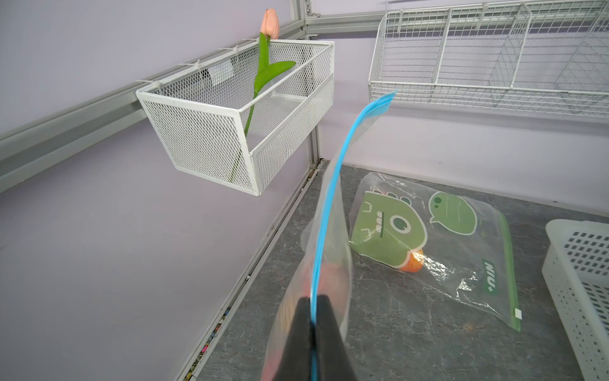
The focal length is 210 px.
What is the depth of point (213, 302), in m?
0.465
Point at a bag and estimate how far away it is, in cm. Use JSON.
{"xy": [436, 234], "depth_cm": 45.4}
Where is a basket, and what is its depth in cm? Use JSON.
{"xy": [197, 105], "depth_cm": 20.9}
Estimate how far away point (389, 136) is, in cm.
65.8
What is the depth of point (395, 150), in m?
0.679
